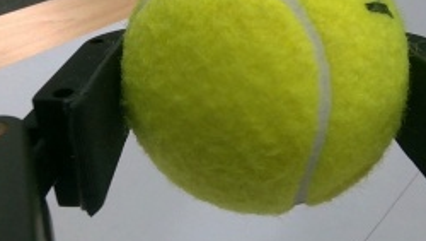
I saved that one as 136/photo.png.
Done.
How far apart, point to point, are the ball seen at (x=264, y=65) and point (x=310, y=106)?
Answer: 1.2 centimetres
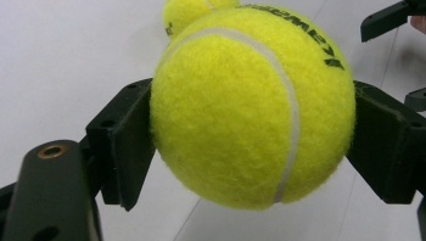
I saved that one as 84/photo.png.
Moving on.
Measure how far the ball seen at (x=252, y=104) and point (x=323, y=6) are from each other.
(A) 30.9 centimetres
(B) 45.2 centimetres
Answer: A
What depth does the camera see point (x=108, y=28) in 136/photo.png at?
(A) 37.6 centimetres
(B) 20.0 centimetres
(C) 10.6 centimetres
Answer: A
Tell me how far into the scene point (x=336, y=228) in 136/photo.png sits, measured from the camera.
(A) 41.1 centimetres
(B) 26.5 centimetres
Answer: B
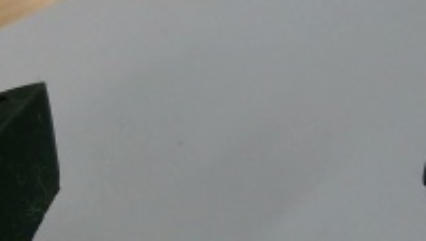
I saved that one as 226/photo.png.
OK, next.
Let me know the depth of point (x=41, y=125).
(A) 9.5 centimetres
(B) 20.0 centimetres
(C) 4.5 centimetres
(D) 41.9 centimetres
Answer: A
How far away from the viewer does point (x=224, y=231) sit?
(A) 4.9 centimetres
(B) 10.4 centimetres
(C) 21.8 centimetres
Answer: C
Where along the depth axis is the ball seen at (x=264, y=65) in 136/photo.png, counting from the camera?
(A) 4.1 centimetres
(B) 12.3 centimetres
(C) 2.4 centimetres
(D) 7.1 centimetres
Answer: D
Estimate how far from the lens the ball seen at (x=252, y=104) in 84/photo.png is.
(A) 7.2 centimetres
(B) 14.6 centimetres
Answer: A
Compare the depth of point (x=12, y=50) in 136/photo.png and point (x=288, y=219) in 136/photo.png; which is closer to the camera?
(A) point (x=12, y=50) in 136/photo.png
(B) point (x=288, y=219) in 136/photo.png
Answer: B
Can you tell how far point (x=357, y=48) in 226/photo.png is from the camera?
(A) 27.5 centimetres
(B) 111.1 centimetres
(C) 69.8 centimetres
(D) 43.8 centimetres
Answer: A
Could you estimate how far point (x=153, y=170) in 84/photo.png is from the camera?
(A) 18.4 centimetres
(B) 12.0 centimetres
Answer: A
